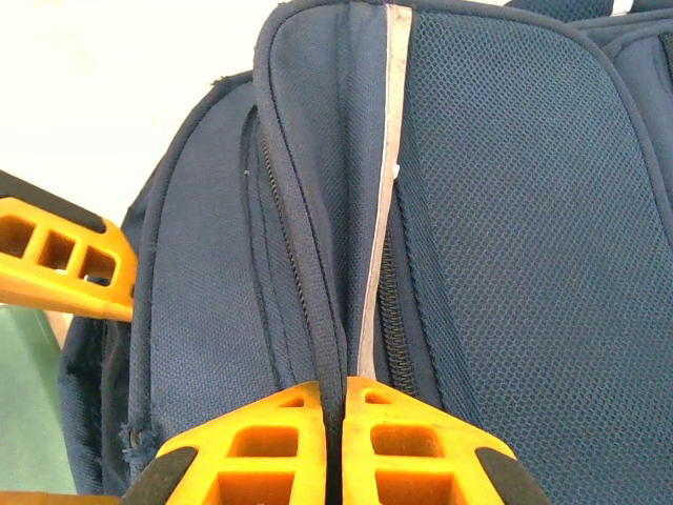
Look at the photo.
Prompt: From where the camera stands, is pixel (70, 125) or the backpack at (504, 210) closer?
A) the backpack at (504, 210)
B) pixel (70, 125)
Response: A)

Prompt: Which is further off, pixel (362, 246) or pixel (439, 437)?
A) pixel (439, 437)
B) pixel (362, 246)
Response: B)

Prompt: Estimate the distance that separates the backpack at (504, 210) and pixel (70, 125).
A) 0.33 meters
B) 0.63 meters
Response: A)

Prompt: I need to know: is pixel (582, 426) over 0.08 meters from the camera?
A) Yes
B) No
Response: A)

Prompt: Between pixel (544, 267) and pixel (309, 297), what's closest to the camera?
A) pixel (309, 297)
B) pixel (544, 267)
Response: A)

